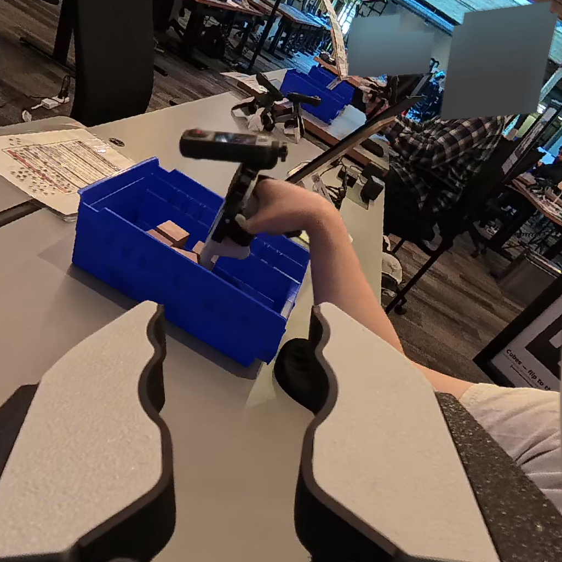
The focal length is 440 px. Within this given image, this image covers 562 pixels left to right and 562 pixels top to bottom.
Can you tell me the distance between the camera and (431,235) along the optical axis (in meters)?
2.462

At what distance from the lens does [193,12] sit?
474.9 centimetres

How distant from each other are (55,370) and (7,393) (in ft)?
1.149

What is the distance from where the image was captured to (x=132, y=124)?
1.113 metres

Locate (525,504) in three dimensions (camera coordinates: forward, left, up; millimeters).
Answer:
(70, -39, -37)

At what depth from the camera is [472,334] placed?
313.8 cm

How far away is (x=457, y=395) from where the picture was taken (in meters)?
0.507

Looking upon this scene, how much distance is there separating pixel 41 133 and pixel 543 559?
2.928 feet

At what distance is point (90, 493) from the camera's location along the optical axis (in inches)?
2.49

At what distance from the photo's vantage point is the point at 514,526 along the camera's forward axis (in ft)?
0.217

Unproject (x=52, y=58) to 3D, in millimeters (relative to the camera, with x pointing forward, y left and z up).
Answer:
(3247, 1655, 1539)

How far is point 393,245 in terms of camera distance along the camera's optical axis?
11.378 feet

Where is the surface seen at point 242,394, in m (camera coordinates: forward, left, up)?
(0.523, 0.049, -0.145)

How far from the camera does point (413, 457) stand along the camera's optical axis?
77 mm
